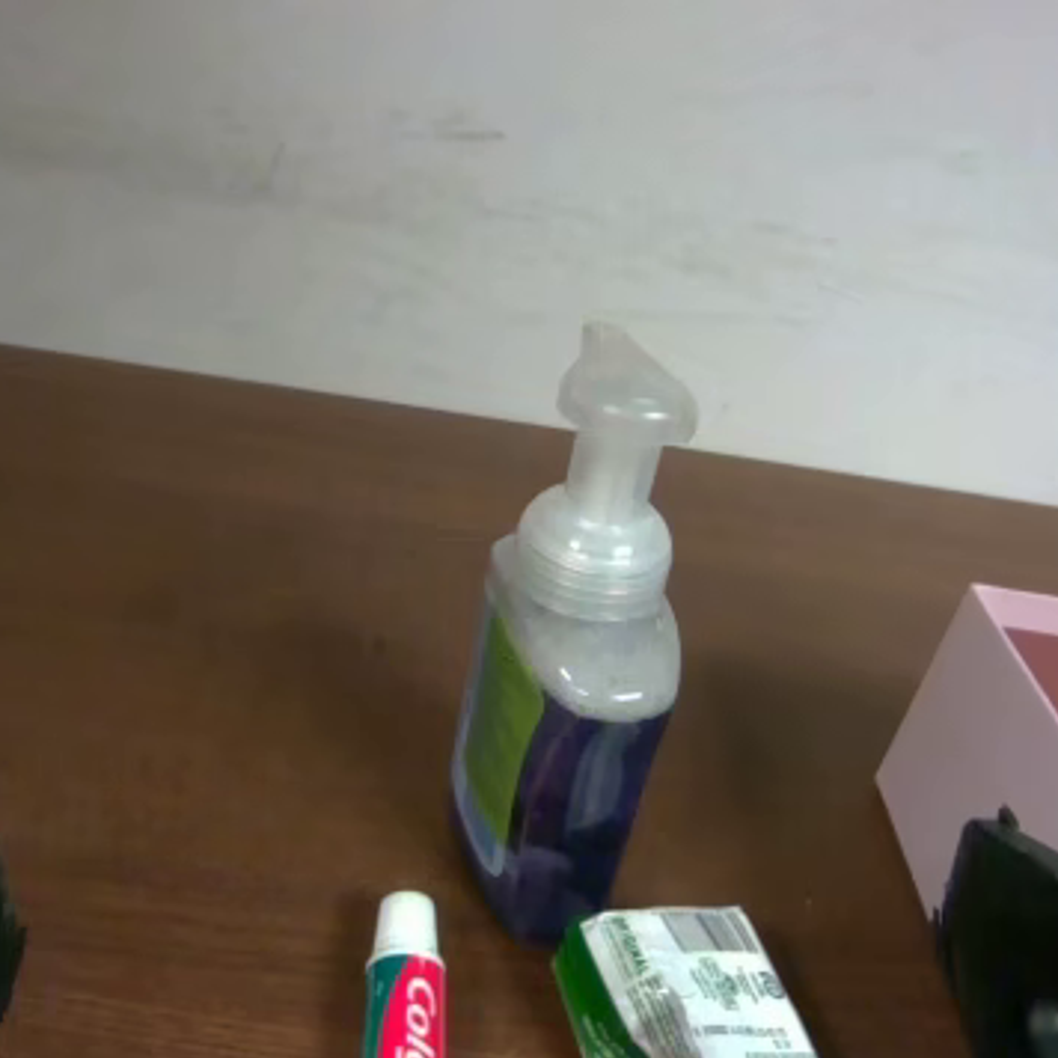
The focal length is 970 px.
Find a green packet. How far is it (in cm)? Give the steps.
Position in the image: (690, 997)
Endpoints: (560, 988), (783, 988)
Size in pixels = 783 − 560 = 223 px
Physical size ≈ 5.8 cm
Distance from the camera = focal length × physical size / size in pixels = 970 × 5.8 / 223 = 25.2 cm
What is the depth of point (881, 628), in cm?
47.5
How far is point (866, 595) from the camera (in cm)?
50.3
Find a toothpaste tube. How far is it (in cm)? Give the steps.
Position in the image: (405, 1008)
Endpoints: (367, 980), (444, 980)
Size in pixels = 444 − 367 = 77 px
Physical size ≈ 2.0 cm
Distance from the camera = focal length × physical size / size in pixels = 970 × 2.0 / 77 = 25.2 cm
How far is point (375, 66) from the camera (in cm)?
53.1
